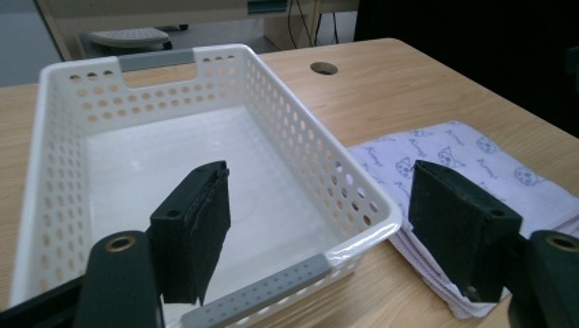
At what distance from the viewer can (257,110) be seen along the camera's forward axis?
1.201 feet

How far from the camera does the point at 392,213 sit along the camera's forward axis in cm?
19.2

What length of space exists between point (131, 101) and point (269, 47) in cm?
173.1

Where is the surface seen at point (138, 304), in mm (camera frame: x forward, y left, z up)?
(49, 25, -23)

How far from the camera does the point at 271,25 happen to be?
198.0cm

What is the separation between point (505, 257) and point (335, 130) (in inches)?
12.86

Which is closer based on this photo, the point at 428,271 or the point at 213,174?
the point at 213,174

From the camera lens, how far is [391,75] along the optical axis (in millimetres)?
523

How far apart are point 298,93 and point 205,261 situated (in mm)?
393

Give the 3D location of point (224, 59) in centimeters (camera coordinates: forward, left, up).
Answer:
(35.7, 7.9, 12.6)

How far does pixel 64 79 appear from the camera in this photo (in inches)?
11.43

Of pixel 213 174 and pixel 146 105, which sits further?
pixel 146 105

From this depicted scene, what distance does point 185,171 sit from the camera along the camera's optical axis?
0.311 metres

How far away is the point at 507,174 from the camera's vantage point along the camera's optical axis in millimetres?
314

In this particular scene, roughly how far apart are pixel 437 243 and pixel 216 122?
32.7 centimetres

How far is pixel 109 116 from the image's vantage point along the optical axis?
1.093ft

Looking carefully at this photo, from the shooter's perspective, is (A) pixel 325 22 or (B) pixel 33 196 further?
(A) pixel 325 22
